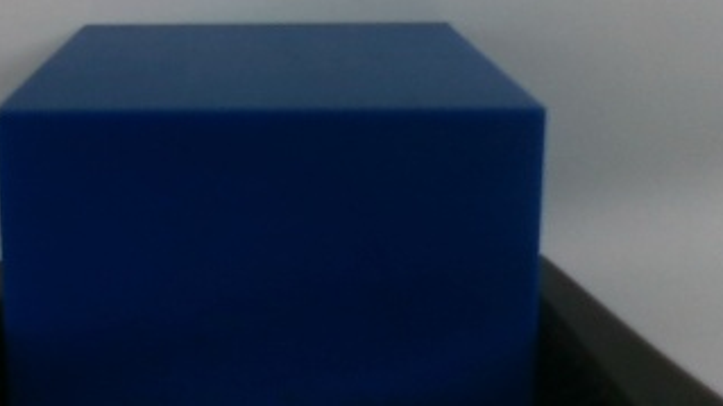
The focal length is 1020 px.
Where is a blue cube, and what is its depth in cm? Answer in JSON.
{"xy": [273, 175], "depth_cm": 9.5}
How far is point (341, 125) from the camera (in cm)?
9.5
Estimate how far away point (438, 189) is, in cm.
9.5
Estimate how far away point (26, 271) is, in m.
0.096
